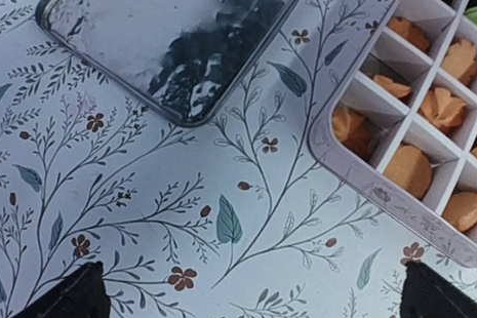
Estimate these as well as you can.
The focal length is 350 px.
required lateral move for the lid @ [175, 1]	left
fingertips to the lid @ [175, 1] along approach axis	8 in
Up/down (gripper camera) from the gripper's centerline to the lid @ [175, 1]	up
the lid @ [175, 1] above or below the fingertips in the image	above
